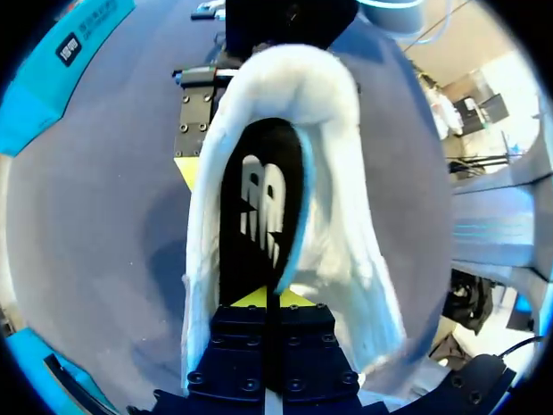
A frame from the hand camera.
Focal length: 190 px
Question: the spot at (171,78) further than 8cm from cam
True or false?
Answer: True.

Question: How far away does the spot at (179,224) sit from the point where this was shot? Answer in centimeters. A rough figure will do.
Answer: Measured from the camera, the spot at (179,224) is 15cm away.

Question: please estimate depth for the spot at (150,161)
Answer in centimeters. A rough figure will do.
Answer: The distance between the lens and the spot at (150,161) is 14cm.

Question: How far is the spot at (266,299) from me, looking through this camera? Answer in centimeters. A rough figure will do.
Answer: The spot at (266,299) has a depth from the camera of 10cm.

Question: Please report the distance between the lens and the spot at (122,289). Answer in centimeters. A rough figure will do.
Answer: Looking through the camera, the spot at (122,289) is about 13cm away.

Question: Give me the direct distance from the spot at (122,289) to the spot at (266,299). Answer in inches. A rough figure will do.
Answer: The real-world distance between the spot at (122,289) and the spot at (266,299) is approximately 6in.

